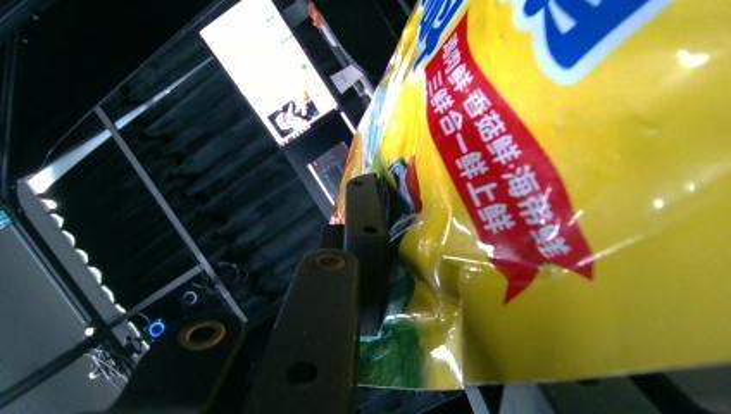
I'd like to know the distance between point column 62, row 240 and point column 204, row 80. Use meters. roughly 2.08 metres
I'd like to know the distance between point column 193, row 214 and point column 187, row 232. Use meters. roughly 0.17 metres
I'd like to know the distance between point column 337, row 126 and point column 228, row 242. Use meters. roughly 1.49 metres
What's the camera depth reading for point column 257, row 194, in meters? roughly 3.34 metres
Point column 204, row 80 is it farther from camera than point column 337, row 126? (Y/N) Y
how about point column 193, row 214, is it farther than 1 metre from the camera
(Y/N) Y
